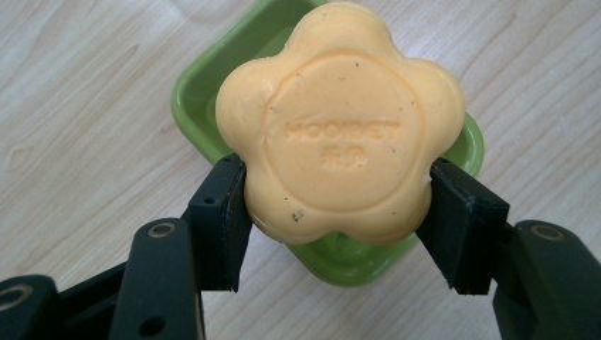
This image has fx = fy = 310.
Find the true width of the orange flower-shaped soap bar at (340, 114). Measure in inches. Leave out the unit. 2.1
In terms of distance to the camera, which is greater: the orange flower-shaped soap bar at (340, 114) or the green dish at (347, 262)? green dish
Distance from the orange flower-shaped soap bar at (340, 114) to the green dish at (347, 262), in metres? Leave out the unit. 0.079
